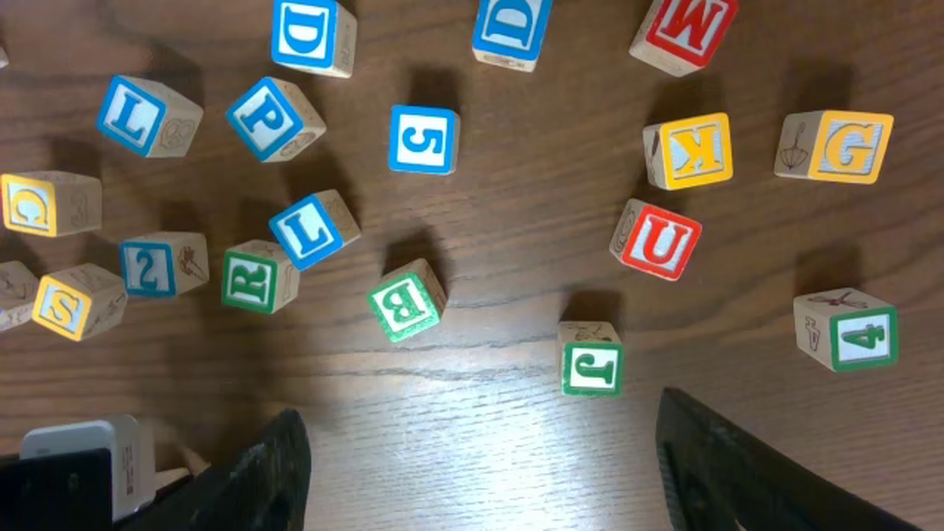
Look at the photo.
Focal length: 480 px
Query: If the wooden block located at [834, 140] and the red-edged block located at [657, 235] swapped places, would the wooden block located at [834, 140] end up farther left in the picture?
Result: yes
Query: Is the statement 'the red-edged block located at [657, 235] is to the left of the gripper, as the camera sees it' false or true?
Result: false
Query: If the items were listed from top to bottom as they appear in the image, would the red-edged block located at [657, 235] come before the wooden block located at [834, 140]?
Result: no
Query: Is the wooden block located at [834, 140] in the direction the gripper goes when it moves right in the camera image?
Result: yes
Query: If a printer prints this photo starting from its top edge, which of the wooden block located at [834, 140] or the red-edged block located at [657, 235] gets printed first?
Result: the wooden block
